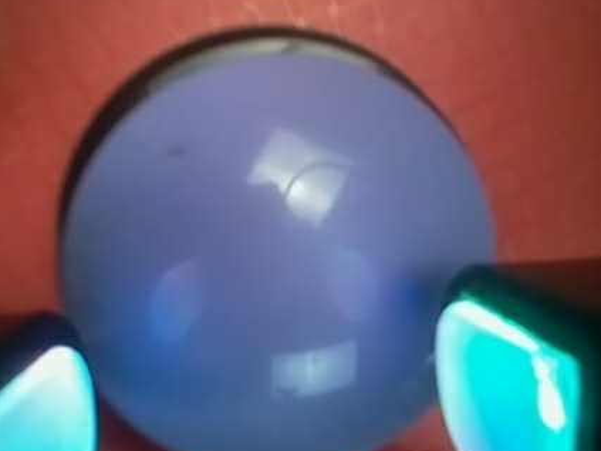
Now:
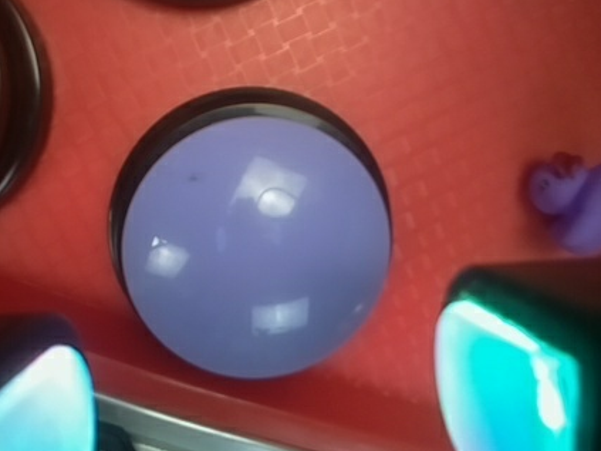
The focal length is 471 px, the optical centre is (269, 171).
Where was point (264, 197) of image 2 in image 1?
[297, 182]
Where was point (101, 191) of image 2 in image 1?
[53, 184]
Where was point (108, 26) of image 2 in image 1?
out of view
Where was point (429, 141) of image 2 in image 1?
[519, 112]
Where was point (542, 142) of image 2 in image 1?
out of view
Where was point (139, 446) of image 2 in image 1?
out of view
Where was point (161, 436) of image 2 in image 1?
out of view
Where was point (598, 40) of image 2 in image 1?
out of view
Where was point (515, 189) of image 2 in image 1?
out of view
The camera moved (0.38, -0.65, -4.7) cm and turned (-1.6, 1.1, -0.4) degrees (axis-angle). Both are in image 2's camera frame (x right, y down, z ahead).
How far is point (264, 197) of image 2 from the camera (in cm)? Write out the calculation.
Match in image 1: (297, 182)
Lens distortion: small
Corrected for the turn = (297, 182) rotated by (1.6, -1.1, 0.4) degrees = (288, 169)
Disparity in y = 169 - 197 = -28 px
Pixels from centre = 169 - 171 = -2 px
Depth = (focal length · move down - pixels from centre · move ahead) / disparity = (471 · (-0.65) - (-2) · (-4.7)) / (-28) = (-306.15 - 9.4) / (-28) = -315.55 / (-28) = 11.3 cm
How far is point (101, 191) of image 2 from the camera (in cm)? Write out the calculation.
Match in image 1: (53, 184)
Lens distortion: small
Corrected for the turn = (53, 184) rotated by (1.6, -1.1, 0.4) degrees = (42, 169)
Disparity in x = 42 - 101 = -59 px
Pixels from centre = 42 - 269 = -227 px
Depth = (focal length · move right - pixels from centre · move ahead) / disparity = (471 · 0.38 - (-227) · (-4.7)) / (-59) = (178.98 - 1066.9) / (-59) = -887.92 / (-59) = 15.0 cm
